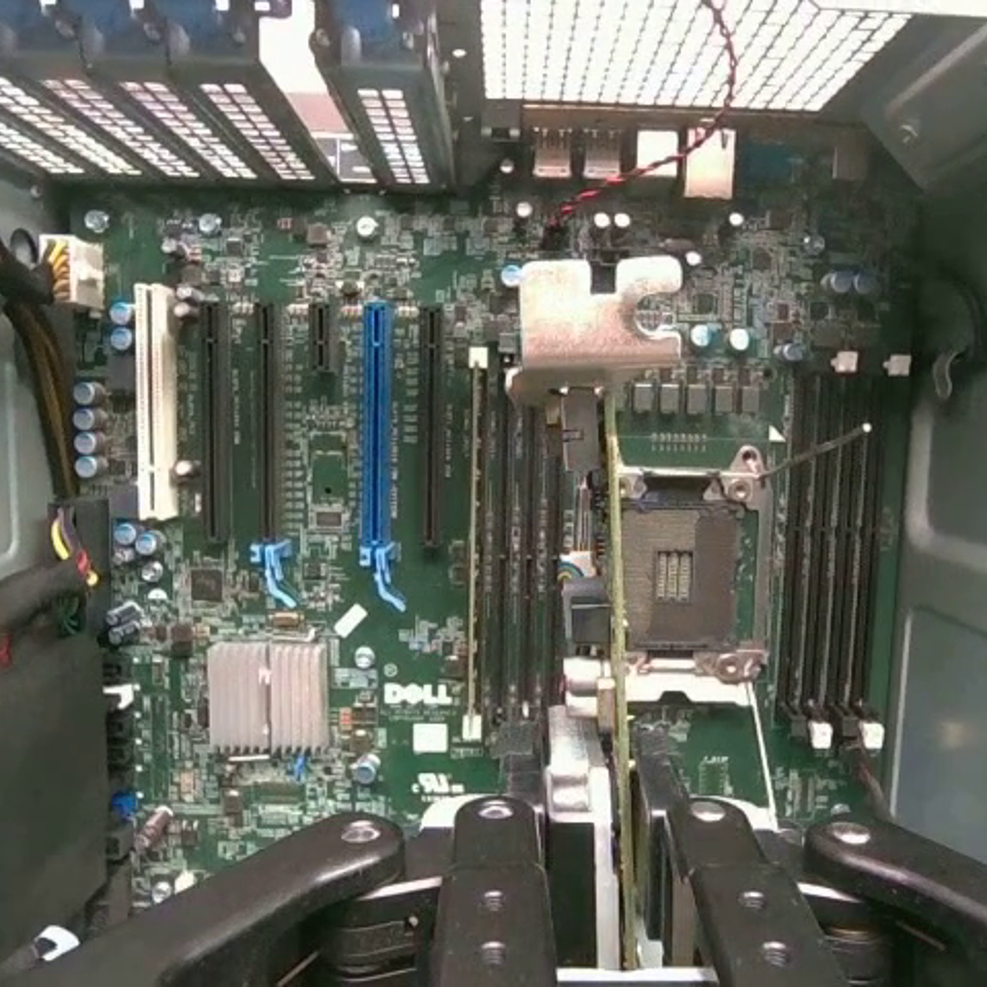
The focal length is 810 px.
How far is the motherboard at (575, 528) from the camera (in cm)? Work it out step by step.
Physical size ≈ 30.5 cm
Edges: (112, 547), (897, 515)
Size in pixels = √((897 - 112)² + (547 - 515)²) = 786 px
Depth = focal length · physical size / size in pixels = 810 · 30.5 / 786 = 31.4 cm
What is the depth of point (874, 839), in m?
0.105
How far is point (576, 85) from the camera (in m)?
0.254
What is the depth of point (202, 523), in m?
0.309
